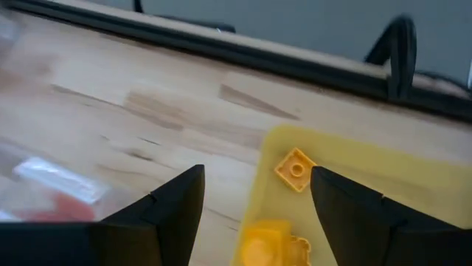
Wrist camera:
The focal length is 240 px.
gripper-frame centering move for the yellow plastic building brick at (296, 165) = right: 5.2 cm, down: 6.4 cm
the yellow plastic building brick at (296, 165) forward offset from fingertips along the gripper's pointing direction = 12.8 cm
